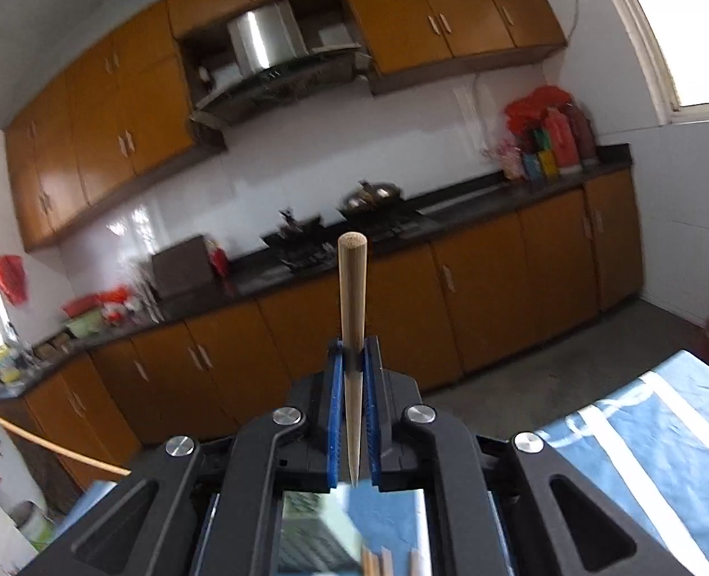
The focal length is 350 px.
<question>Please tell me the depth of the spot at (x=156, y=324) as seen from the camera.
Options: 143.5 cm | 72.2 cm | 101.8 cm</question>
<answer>143.5 cm</answer>
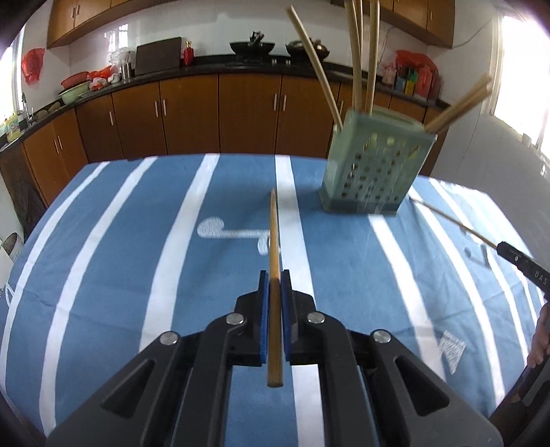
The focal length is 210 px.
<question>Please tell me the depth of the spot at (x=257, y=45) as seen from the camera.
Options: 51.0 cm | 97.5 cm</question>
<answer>97.5 cm</answer>
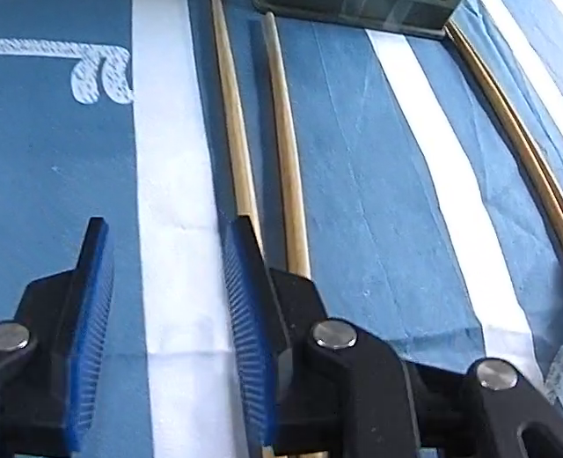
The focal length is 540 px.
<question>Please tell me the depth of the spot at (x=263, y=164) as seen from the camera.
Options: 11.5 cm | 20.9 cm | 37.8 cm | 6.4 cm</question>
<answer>20.9 cm</answer>
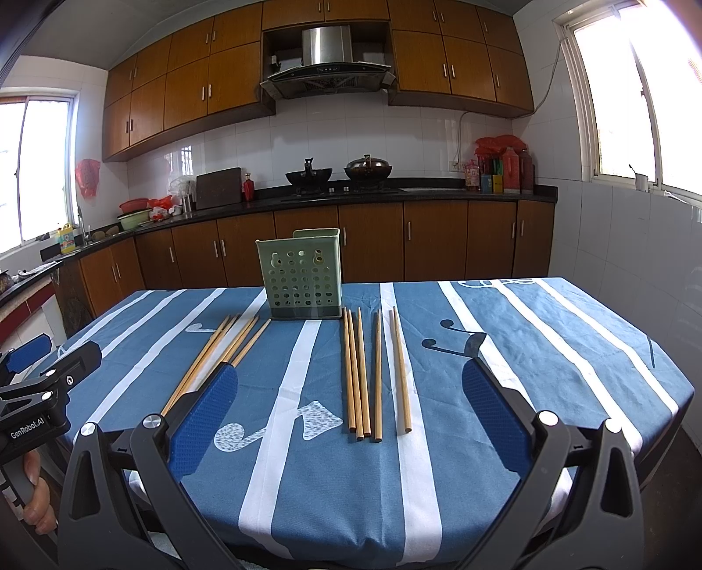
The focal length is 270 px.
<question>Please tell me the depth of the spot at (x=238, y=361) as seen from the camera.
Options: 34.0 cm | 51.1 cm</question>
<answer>34.0 cm</answer>
